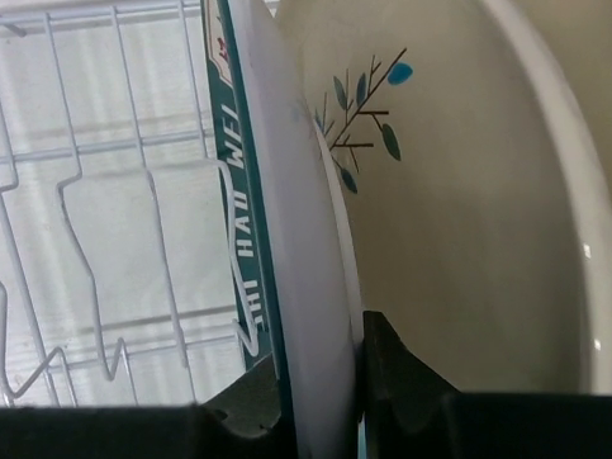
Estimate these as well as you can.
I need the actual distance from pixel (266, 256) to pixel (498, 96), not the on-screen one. Approximately 2.4 inches.
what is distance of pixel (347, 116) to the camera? Approximately 6.8 inches.
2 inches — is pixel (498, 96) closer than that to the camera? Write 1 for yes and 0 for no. 0
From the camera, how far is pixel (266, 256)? Approximately 3.3 inches.
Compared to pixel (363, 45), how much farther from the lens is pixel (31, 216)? Approximately 4.9 inches.
